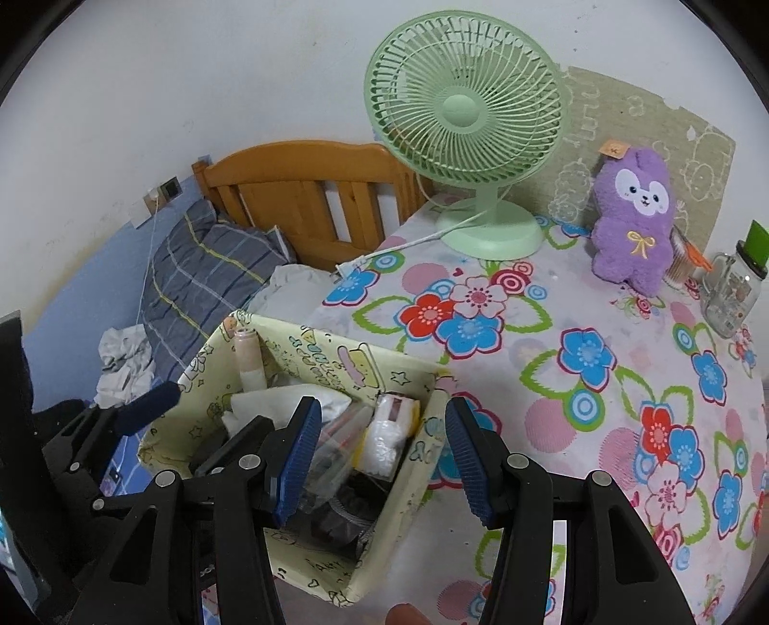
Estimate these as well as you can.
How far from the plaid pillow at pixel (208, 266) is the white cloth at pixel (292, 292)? Looks like 17.5 in.
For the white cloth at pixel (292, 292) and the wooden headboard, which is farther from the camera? The wooden headboard, by depth.
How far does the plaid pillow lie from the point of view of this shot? The depth is 30.2 in.
